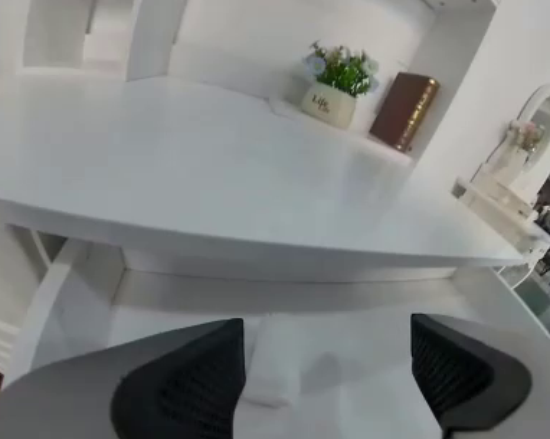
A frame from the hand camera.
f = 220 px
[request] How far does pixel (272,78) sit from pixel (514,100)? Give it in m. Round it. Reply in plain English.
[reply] Just about 1.15 metres.
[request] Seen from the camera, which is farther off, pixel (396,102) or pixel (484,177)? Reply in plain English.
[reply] Pixel (484,177) is the farther one.
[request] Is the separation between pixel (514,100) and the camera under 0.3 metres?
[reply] No.
